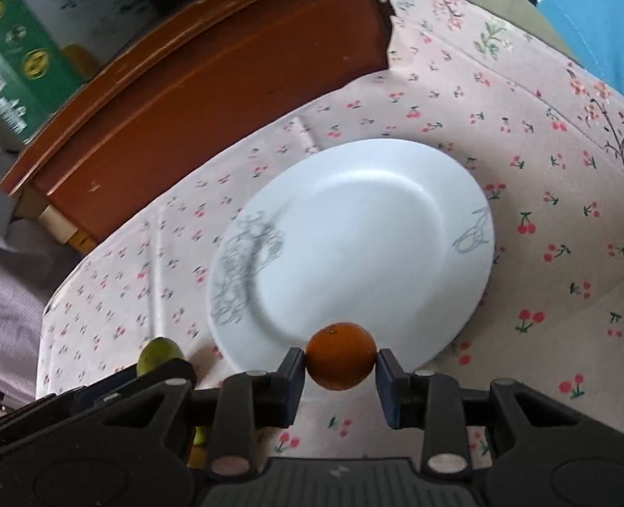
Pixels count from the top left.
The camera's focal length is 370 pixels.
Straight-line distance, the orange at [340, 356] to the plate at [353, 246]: 13 cm.
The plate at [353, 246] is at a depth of 25 cm.
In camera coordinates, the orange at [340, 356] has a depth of 13 cm.
